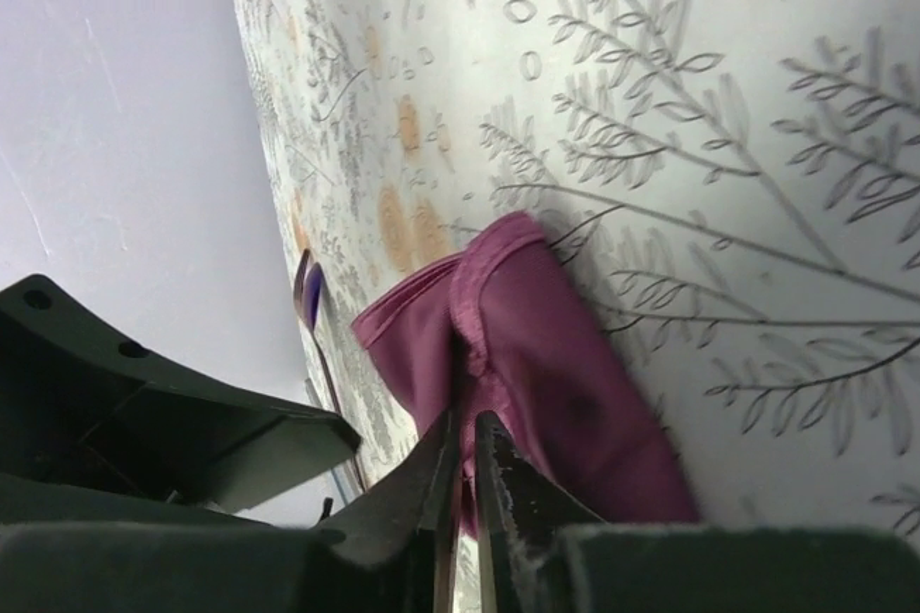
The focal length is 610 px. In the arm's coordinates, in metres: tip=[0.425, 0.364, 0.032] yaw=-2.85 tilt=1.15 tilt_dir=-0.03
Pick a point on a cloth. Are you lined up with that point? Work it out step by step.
Cloth: pixel (479, 337)
Spot straight below the gripper: (471, 418)
Gap right in the picture ≈ -0.002 m
Gap up in the picture ≈ 0.022 m
Picture right, in the arm's axes = (cos(yaw), sin(yaw)) = (cos(-2.85), sin(-2.85)) = (-0.958, -0.287)
Picture up, in the arm's axes = (-sin(yaw), cos(yaw)) = (0.287, -0.958)
Move = gap right × picture right + gap up × picture up = -0.002 × (-0.958, -0.287) + 0.022 × (0.287, -0.958) = (0.008, -0.021) m
Goal = tip + move = (0.425, 0.364) + (0.008, -0.021) = (0.433, 0.343) m
Length of the move = √(0.008² + (-0.021)²) = 0.022 m
Lined up (within 0.02 m)? 0.022 ≥ 0.02, so no
